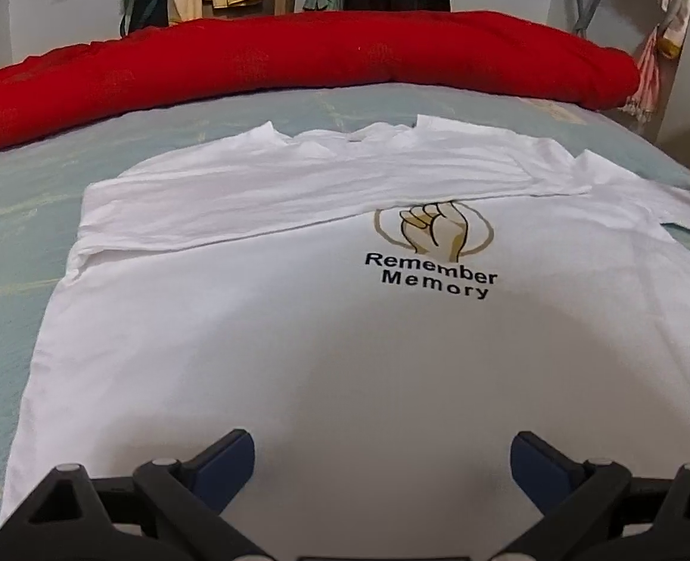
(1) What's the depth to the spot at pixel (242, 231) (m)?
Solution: 0.273 meters
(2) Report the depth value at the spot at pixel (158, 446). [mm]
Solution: 153 millimeters
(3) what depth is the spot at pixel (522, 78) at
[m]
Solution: 0.699 meters
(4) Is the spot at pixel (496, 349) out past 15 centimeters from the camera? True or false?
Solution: true
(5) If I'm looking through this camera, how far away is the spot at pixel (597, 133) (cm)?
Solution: 60.0 centimeters
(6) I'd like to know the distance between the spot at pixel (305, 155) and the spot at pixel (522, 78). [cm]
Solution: 53.4 centimeters
